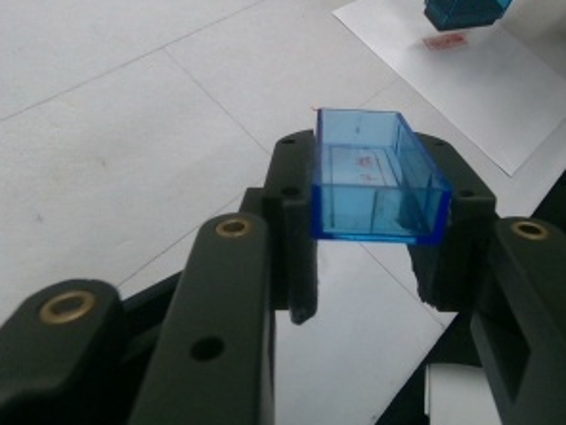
Question: Please report the distance between the lens and the point at column 547, row 224.
A. 1.5 in
B. 3.0 in
C. 2.1 in
Answer: B

Question: Find the depth of the point at column 48, row 171.
A. 7.3 in
B. 1.2 in
C. 2.2 in
D. 4.1 in
Answer: A

Question: Need depth of the point at column 62, row 314 from the camera.
A. 1.1 in
B. 2.5 in
C. 1.7 in
D. 0.8 in
Answer: B

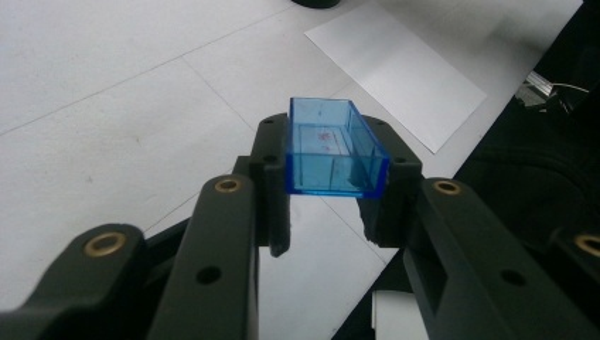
Question: Please report the distance between the lens and the point at column 23, row 68.
A. 4.2 in
B. 7.3 in
Answer: B

Question: Find the depth of the point at column 280, row 31.
A. 5.5 in
B. 18.6 in
C. 10.1 in
Answer: C

Question: Need depth of the point at column 326, row 53 from the camera.
A. 31.6 in
B. 21.7 in
C. 10.2 in
D. 14.9 in
Answer: C

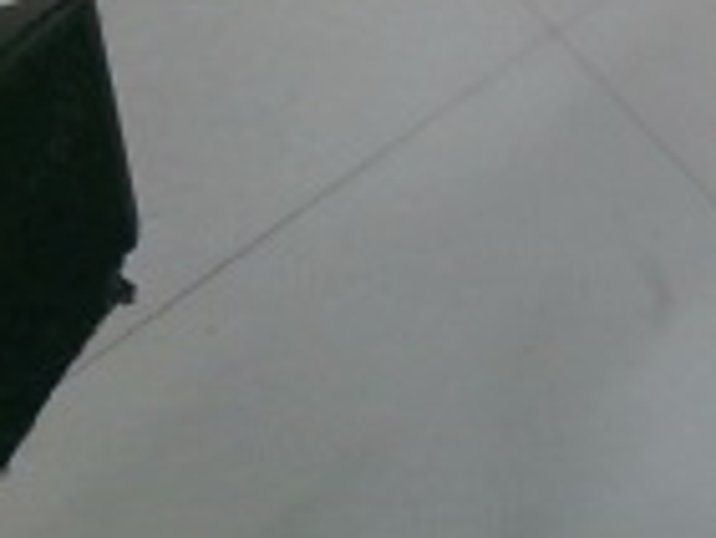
Question: Please report the distance between the lens and the point at column 363, row 256.
A. 7.1 in
B. 15.4 in
C. 3.3 in
Answer: A

Question: Find the depth of the point at column 63, row 449.
A. 14.5 in
B. 30.7 in
C. 6.8 in
Answer: C

Question: Need depth of the point at column 236, row 32 from the camera.
A. 1.8 in
B. 7.7 in
C. 3.8 in
Answer: B

